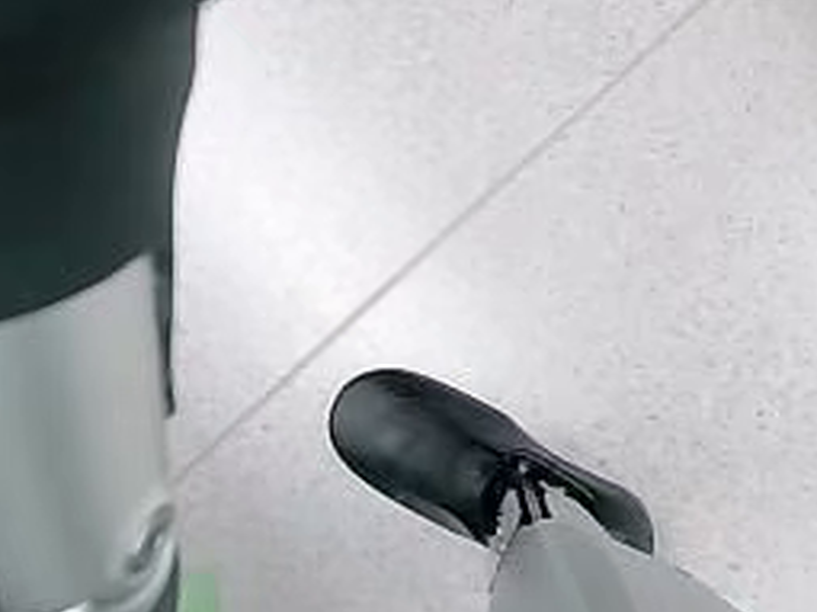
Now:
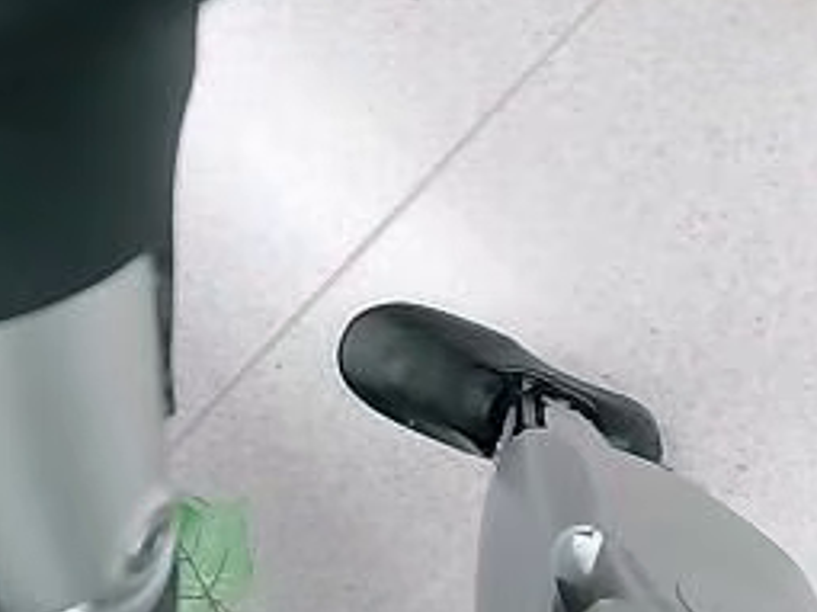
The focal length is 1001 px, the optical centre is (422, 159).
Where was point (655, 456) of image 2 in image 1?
[651, 551]
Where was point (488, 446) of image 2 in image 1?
[483, 530]
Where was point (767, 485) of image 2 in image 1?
[760, 586]
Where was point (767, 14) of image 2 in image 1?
[784, 106]
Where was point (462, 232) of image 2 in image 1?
[465, 302]
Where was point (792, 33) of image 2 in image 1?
[808, 128]
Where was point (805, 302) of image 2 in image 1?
[808, 400]
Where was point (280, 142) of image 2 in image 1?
[285, 196]
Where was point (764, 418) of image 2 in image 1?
[761, 516]
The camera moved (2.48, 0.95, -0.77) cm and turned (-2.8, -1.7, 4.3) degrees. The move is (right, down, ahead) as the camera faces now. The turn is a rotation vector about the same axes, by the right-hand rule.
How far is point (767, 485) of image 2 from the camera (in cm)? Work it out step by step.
Match in image 1: (760, 586)
Lens distortion: small
Without the rotation = (760, 586) rotated by (2.8, 1.7, -4.3) degrees = (816, 506)
Shift in x = 816 - 767 = 49 px
Pixels from centre = 816 - 422 = 394 px
Depth = (focal length * move right - pixels from centre * move ahead) / shift = (1001 * 2.48 - 394 * (-0.77)) / 49 = (2482.48 - (-303.38)) / 49 = 2785.86 / 49 = 56.9 cm
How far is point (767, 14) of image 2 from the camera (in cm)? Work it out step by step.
Match in image 1: (784, 106)
Lens distortion: small
Without the rotation = (784, 106) rotated by (2.8, 1.7, -4.3) degrees = (813, 27)
Shift in x = 813 - 767 = 46 px
Pixels from centre = 813 - 422 = 391 px
Depth = (focal length * move right - pixels from centre * move ahead) / shift = (1001 * 2.48 - 391 * (-0.77)) / 46 = (2482.48 - (-301.07)) / 46 = 2783.55 / 46 = 60.5 cm
